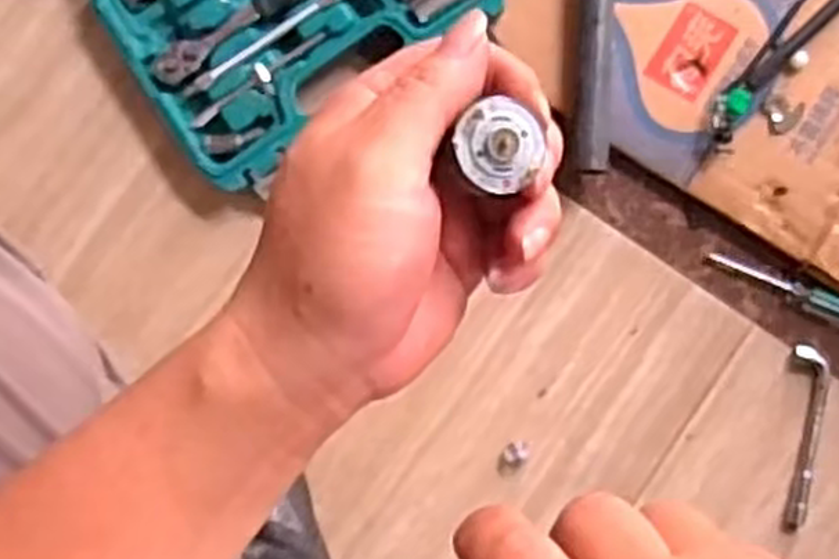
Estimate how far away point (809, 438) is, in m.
0.717
